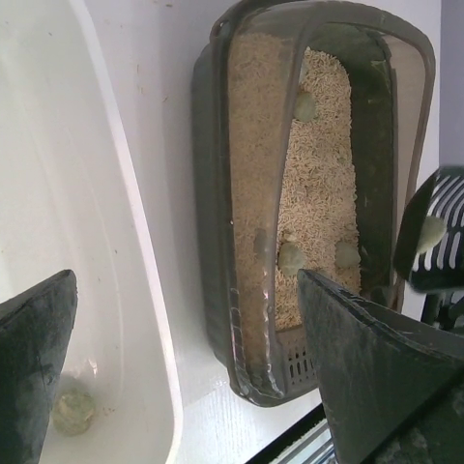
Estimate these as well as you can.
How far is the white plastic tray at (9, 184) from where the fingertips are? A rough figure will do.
16 centimetres away.
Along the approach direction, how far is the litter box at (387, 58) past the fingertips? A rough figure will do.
The litter box at (387, 58) is 31 centimetres ahead.
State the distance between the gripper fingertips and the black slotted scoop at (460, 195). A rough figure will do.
28 centimetres, roughly.
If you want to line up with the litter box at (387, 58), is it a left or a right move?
The answer is right.
